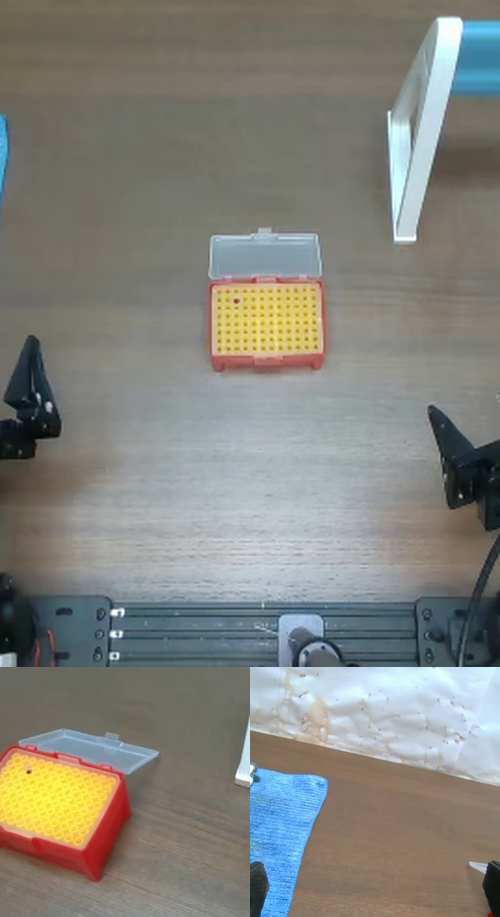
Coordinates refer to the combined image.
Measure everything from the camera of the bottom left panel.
the surface at (219, 718) distance from viewpoint ... 457 millimetres
closer: the surface at (219, 745) or the surface at (33, 826) ... The surface at (33, 826)
nearest to cam (the box at (50, 810)|the surface at (178, 761)) ... The box at (50, 810)
the surface at (104, 868) camera range ... 360 millimetres
depth at the surface at (161, 694) ... 494 millimetres
the surface at (198, 687) z distance from camera ... 493 millimetres
distance from the box at (50, 810) to the surface at (104, 868) ... 75 millimetres
